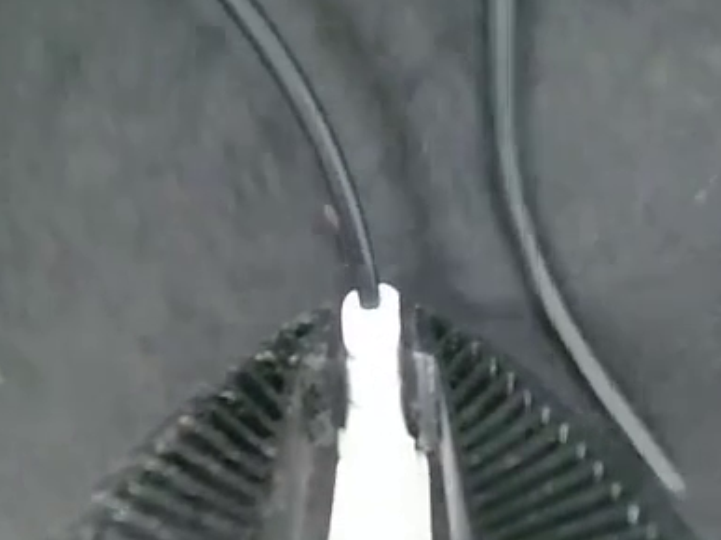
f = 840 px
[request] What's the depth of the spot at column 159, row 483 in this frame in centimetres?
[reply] It's roughly 9.6 cm from the lens.
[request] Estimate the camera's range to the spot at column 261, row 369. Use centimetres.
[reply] Roughly 11.6 cm from the viewpoint.
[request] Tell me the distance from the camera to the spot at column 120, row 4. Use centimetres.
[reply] About 11.2 cm.
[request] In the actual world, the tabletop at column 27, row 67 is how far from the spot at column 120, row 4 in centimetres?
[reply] Close to 1.5 cm.
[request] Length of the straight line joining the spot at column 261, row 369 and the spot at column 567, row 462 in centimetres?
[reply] Around 4.2 cm, point to point.
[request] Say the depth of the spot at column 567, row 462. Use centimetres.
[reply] Its depth is about 9.8 cm.
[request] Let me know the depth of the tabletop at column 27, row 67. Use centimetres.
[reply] It's 11.6 cm away.
